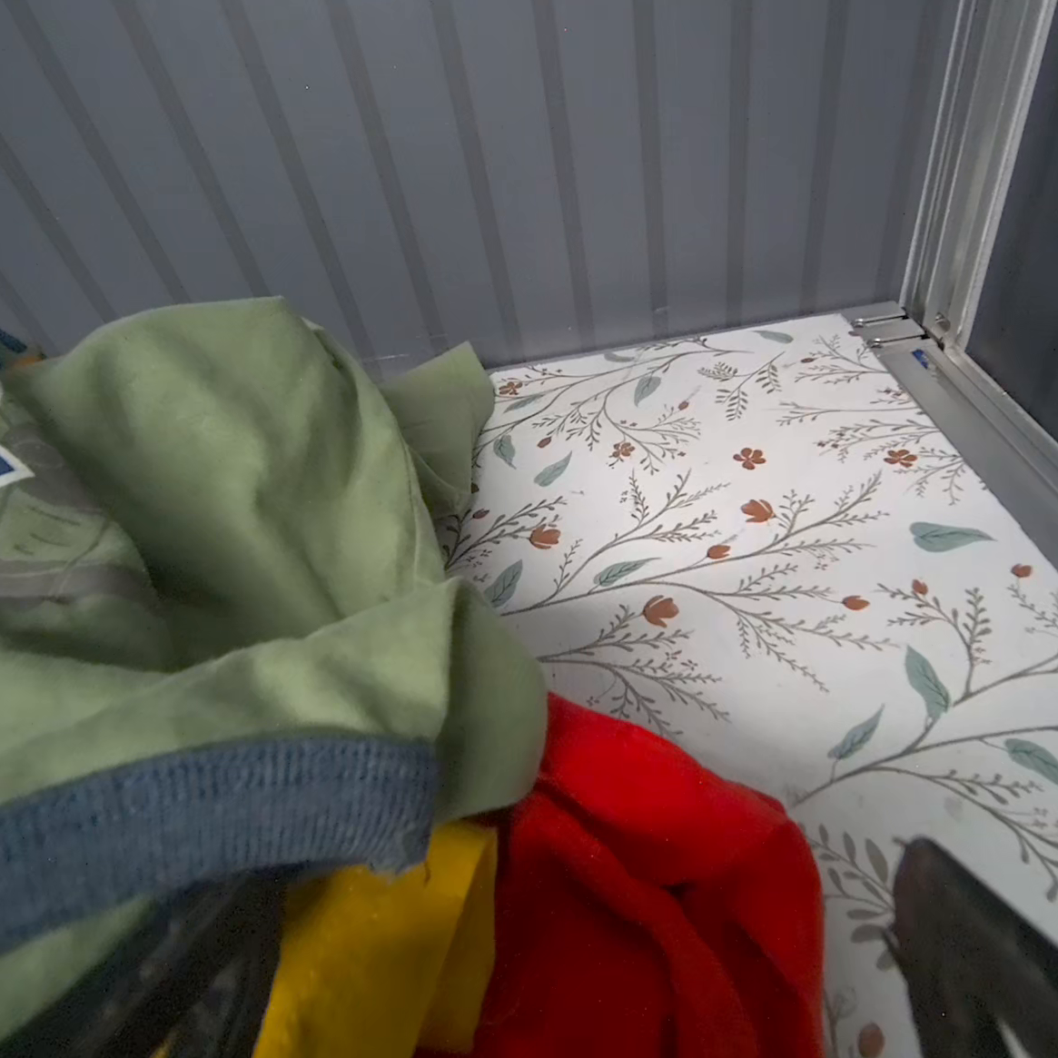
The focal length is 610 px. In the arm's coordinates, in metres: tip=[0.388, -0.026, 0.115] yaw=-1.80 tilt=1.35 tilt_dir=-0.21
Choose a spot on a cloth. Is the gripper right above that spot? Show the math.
Cloth: at (656, 882)
Going straight down, the gripper lands at: (618, 1000)
Error right in the image ≈ 0.010 m
Error up in the image ≈ 0.022 m
Image right, in the arm's axes = (cos(yaw), sin(yaw)) = (cos(-1.80), sin(-1.80)) = (-0.227, -0.974)
Image up, in the arm's axes = (-sin(yaw), cos(yaw)) = (0.974, -0.227)
Move = error right · image right + error up · image up = 0.010 · (-0.227, -0.974) + 0.022 · (0.974, -0.227) = (0.019, -0.015) m
Target = tip + move = (0.388, -0.026) + (0.019, -0.015) = (0.407, -0.041) m
Distance to move = √(0.019² + (-0.015)²) = 0.024 m
Lined up (within 0.02 m)? 0.024 ≥ 0.02, so no
